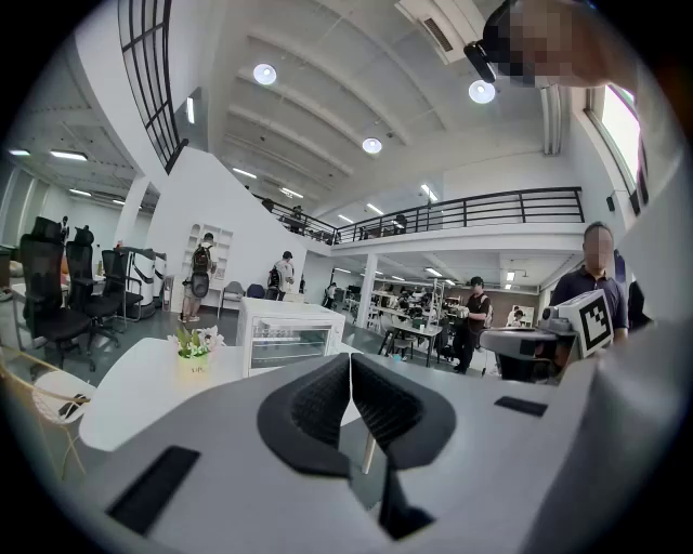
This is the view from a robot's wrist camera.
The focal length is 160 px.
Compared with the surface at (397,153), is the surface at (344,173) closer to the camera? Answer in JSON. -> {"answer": false}
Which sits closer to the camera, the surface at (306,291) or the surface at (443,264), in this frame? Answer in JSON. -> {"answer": "surface at (443,264)"}
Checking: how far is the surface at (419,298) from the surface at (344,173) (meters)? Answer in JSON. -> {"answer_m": 5.52}
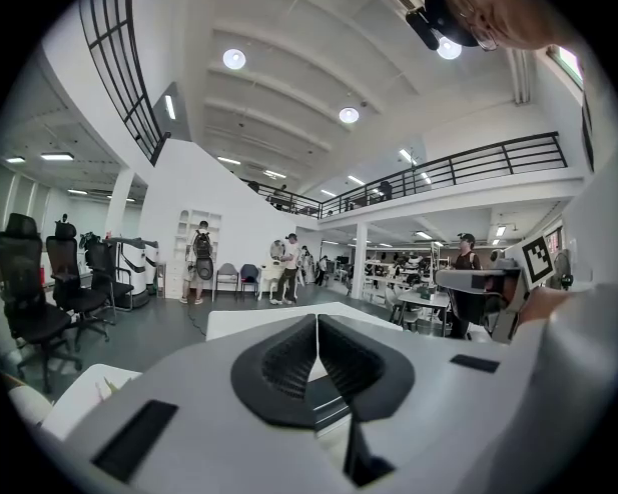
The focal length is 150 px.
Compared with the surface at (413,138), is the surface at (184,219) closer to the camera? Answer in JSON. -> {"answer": true}
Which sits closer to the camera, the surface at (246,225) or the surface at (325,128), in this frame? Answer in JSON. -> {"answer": "surface at (246,225)"}
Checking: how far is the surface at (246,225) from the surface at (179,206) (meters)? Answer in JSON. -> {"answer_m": 1.59}
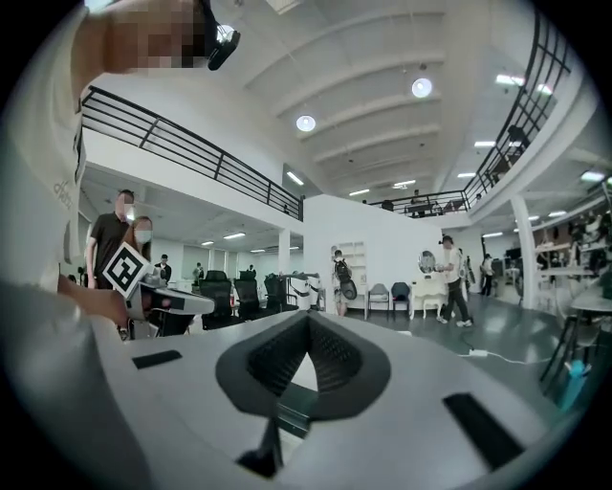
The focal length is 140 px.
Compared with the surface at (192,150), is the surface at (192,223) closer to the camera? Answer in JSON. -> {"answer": false}
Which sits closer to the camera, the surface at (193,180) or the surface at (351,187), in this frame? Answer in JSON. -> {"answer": "surface at (193,180)"}
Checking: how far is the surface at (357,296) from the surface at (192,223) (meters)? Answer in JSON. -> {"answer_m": 5.32}
